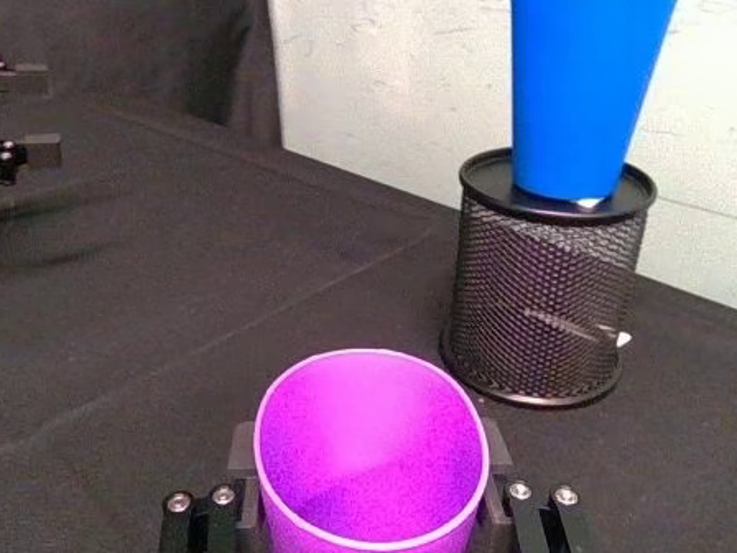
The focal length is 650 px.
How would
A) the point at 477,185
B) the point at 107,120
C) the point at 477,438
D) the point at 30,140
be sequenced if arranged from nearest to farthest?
1. the point at 477,438
2. the point at 477,185
3. the point at 30,140
4. the point at 107,120

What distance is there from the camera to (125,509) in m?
0.248

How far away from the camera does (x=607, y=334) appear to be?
304 millimetres

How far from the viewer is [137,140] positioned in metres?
0.653

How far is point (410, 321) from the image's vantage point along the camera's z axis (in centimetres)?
37.1

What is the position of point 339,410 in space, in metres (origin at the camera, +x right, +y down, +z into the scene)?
(-0.008, 0.035, 0.170)

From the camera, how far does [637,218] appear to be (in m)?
0.273

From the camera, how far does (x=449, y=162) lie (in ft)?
2.824

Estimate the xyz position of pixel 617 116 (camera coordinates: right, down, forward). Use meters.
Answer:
(0.097, -0.063, 0.258)

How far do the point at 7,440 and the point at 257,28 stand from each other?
2.847ft

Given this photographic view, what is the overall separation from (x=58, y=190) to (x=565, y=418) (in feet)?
1.453

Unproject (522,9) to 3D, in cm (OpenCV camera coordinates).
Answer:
(6.0, -10.5, 25.3)

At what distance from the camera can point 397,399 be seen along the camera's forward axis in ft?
0.552

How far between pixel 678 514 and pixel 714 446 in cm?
4.9

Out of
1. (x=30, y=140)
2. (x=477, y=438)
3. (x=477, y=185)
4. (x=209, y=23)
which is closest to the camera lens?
(x=477, y=438)

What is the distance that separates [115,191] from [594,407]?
0.408 m

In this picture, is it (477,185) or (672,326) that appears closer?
(477,185)

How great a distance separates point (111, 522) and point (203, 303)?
0.158 metres

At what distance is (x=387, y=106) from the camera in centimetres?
90.6

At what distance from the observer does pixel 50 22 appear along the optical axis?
0.780 metres

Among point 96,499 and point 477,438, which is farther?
point 96,499

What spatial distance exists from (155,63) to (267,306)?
65.9 cm

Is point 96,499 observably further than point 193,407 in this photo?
No
